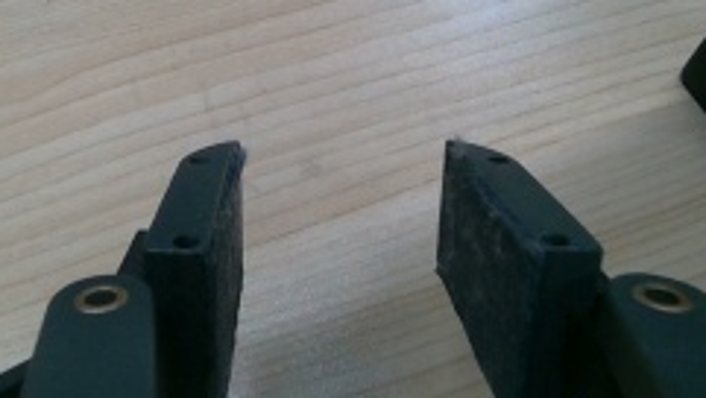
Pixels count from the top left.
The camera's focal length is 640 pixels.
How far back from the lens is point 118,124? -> approximately 17.2 centimeters
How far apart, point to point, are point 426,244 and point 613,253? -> approximately 4.2 centimeters
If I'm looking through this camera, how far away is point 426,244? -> approximately 15.4 centimeters
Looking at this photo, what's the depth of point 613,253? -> approximately 15.4 centimeters
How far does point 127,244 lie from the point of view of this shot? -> approximately 15.1 centimeters
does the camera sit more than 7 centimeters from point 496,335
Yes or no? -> yes
